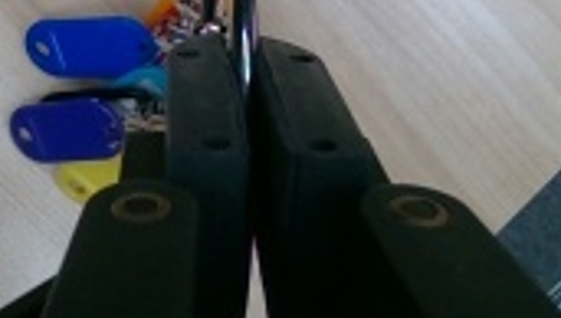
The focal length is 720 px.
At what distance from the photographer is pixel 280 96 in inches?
3.67

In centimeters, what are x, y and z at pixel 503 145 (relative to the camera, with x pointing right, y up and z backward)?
(8.6, 0.6, -29.7)

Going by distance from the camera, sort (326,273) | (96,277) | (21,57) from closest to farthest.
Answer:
(96,277) → (326,273) → (21,57)

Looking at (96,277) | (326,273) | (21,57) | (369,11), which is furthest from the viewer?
(369,11)

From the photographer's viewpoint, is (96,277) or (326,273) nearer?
(96,277)

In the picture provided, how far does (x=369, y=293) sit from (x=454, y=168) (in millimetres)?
226

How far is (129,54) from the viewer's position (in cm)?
22.5

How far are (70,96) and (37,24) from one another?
0.085 feet

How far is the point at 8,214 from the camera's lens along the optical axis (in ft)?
0.807

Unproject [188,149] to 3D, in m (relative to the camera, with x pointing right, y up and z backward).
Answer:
(-0.010, 0.001, -0.081)

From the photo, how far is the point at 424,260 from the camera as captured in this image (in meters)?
0.069

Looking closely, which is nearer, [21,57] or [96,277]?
[96,277]

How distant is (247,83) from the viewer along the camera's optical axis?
0.350 feet

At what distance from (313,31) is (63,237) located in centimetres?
11.7

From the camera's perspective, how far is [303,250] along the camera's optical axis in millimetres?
83

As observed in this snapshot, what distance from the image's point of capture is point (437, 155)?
0.288 m

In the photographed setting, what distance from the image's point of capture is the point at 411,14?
0.882ft

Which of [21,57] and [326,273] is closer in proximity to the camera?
[326,273]

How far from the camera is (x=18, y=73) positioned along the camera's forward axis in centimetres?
23.3

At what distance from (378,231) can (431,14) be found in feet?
0.696

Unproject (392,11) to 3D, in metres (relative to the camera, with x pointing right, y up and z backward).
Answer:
(0.040, 0.055, -0.266)

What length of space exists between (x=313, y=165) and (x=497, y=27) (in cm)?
22.0

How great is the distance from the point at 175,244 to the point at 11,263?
20.4 centimetres
